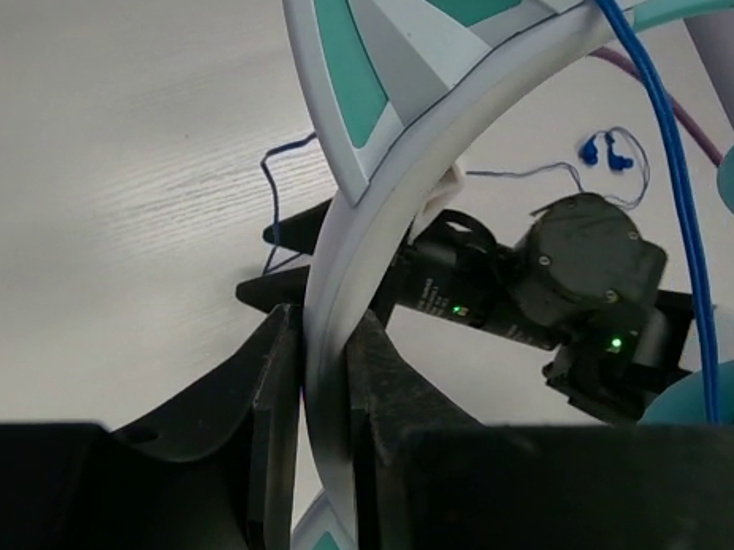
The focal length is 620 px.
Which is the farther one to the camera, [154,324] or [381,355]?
[154,324]

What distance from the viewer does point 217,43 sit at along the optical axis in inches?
20.45

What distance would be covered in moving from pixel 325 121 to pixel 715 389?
0.456ft

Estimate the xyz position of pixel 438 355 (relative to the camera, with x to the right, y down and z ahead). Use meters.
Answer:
(0.063, 0.071, 0.554)

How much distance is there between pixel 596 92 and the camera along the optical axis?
674mm

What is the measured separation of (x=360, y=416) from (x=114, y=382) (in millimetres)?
416

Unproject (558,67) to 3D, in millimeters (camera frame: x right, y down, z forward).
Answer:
(33, -36, 108)

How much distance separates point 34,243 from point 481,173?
15.49 inches

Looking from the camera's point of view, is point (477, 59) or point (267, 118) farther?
point (267, 118)

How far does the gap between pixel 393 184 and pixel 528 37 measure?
1.33 inches

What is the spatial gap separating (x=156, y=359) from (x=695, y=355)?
360mm

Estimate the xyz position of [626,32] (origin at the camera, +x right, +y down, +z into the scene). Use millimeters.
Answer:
(43, -40, 101)

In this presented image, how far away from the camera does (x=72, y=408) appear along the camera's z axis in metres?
0.438

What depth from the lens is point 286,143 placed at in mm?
529

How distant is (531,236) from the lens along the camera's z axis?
31.8 cm

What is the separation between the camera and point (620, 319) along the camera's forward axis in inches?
13.20

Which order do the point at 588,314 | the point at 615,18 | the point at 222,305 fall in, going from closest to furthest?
1. the point at 615,18
2. the point at 588,314
3. the point at 222,305

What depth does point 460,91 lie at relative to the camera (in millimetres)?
106

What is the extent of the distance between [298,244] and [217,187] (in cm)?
10.1

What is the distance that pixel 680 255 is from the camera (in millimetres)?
678

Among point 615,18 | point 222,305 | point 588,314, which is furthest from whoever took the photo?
point 222,305

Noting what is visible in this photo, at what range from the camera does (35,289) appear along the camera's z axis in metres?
0.439

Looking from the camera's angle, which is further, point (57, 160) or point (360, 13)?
point (57, 160)
